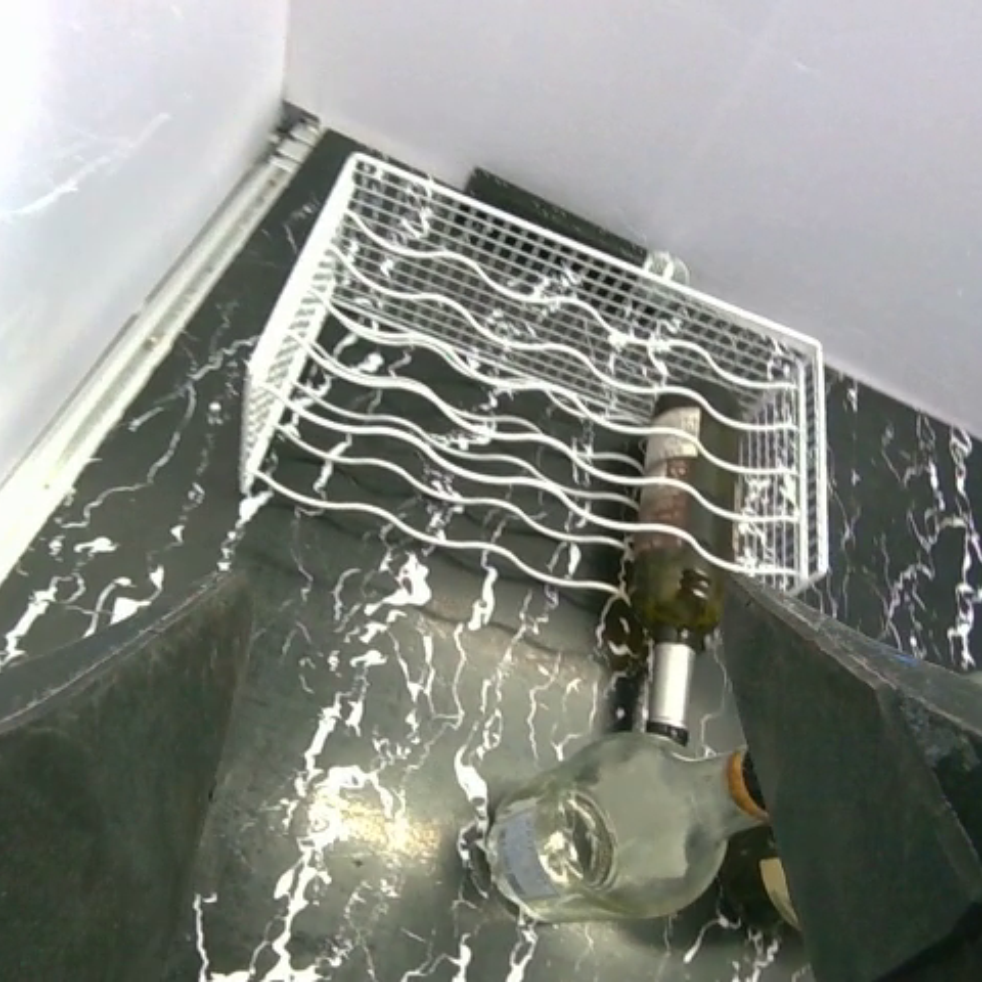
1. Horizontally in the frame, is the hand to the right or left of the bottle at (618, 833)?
Left.
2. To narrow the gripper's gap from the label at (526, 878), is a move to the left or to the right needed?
Right.
